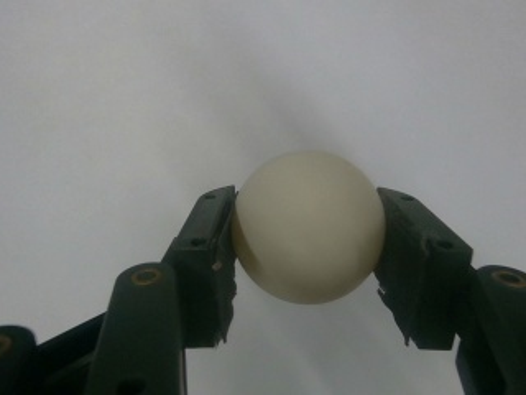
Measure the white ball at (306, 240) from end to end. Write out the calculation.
Real span ≈ 3.8 cm
Edge pixels: (297, 302), (320, 152)
Span in pixels = √((320 − 297)² + (302 − 152)²) = 152 px
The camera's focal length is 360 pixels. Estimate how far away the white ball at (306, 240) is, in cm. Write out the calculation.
Distance = focal length × real span / span in pixels = 360 × 3.8 / 152 = 9.0 cm
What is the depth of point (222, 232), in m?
0.085
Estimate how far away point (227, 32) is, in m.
0.230
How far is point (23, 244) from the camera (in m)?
0.186
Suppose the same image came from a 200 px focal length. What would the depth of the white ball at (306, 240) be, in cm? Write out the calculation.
Distance = focal length × real span / span in pixels = 200 × 3.8 / 152 = 5.0 cm
